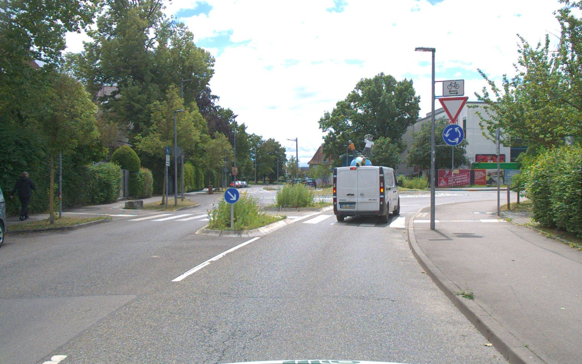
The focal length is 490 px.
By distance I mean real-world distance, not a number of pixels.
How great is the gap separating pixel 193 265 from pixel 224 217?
17.6 ft

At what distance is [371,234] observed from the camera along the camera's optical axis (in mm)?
13826

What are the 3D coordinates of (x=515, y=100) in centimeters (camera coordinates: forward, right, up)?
(1988, 891, 304)

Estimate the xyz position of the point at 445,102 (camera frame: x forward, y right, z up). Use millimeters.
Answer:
(14259, 4350, 2137)

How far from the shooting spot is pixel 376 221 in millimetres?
17753

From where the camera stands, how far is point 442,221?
677 inches

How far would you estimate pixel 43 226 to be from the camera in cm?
1542

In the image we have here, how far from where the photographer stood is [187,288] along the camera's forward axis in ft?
22.2

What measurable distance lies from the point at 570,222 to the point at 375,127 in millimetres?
63831

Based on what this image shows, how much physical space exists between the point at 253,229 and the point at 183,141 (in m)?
17.1

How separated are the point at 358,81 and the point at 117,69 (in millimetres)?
42359

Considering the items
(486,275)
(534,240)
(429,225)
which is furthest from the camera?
(429,225)

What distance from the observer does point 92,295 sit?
6.35 metres

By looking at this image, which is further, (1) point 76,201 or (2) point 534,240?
(1) point 76,201

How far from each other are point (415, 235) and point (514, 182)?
40.3 feet

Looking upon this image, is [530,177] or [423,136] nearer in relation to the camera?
[530,177]

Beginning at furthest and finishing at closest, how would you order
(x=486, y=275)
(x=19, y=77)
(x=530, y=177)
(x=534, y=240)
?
(x=19, y=77) → (x=530, y=177) → (x=534, y=240) → (x=486, y=275)

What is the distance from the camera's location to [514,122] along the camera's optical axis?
19907 mm

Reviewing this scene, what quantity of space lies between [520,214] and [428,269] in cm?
1192

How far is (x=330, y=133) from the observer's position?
7801 cm

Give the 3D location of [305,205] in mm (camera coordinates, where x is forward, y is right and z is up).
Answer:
(24042, 466, -1250)

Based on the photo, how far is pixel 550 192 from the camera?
12828mm

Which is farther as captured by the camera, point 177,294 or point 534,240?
point 534,240
